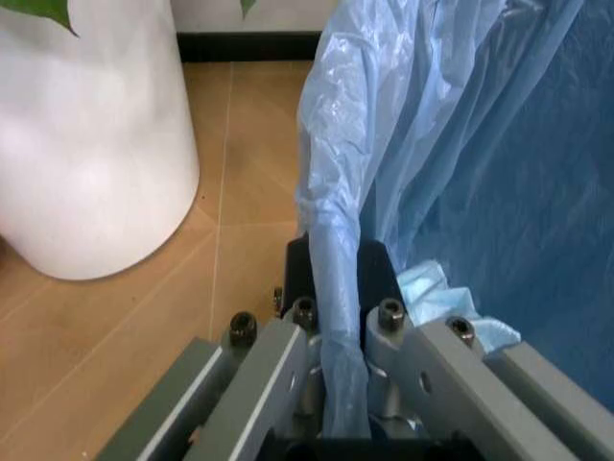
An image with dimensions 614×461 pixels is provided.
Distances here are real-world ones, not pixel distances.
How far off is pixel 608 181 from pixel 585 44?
2.40 inches

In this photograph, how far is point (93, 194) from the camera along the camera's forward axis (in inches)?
16.39

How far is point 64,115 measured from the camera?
34.3cm

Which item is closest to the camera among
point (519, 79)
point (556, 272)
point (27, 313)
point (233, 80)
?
point (519, 79)

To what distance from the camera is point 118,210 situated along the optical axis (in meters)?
0.452

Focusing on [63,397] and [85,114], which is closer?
[85,114]

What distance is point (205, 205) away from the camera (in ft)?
1.998

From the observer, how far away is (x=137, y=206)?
0.472 metres

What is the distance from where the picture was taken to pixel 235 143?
697 mm

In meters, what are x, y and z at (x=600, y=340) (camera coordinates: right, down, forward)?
(0.182, 0.049, 0.189)

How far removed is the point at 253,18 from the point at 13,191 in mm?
607

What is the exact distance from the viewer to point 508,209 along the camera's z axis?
0.702 feet

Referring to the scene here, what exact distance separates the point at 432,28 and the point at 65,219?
48.3cm

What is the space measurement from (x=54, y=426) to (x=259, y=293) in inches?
12.15

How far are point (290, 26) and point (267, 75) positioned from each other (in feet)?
0.371

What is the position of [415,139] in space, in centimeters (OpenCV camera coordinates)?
(6.2, -3.9, 17.2)

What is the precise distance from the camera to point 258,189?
0.635 metres

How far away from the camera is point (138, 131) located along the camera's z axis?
418 millimetres

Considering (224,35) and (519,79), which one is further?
(224,35)

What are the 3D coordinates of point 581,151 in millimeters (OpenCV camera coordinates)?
(160, -35, 176)

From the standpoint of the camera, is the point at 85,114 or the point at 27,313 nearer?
the point at 85,114

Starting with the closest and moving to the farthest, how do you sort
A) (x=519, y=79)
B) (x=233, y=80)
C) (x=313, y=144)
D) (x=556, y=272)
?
(x=313, y=144) → (x=519, y=79) → (x=556, y=272) → (x=233, y=80)

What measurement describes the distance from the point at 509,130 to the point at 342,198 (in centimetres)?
15.1
